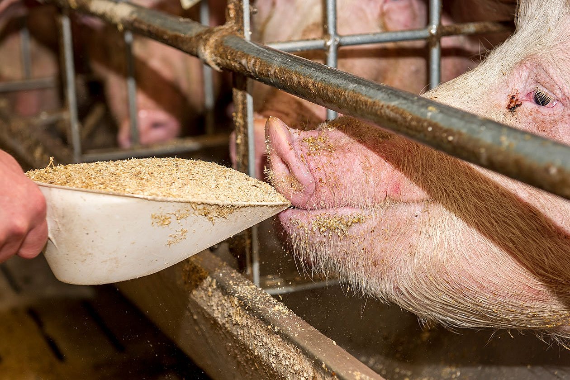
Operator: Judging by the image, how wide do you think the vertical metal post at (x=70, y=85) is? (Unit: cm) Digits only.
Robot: 1.4
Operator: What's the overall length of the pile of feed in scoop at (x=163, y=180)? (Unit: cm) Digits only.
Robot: 21.7
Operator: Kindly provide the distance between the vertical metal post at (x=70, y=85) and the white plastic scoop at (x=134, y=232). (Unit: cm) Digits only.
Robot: 81.3
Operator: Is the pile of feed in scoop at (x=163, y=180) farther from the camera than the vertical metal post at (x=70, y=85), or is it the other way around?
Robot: vertical metal post
